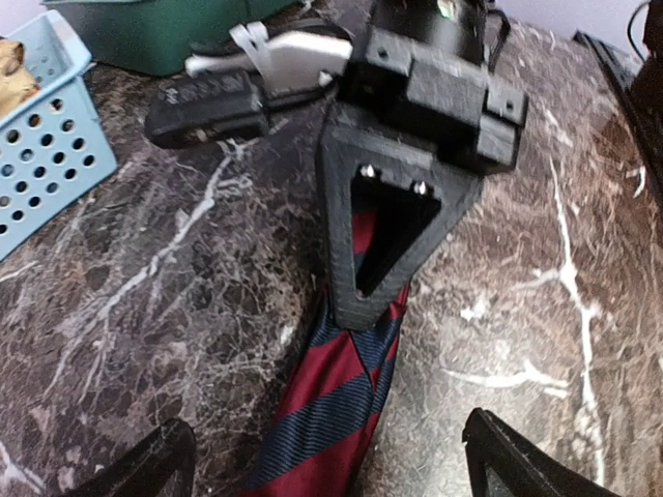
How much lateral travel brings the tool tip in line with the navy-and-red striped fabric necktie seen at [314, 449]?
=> 6 millimeters to the left
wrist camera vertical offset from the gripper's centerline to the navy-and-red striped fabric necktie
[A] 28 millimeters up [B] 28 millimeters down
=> B
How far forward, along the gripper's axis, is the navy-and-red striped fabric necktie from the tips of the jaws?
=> 14 millimeters
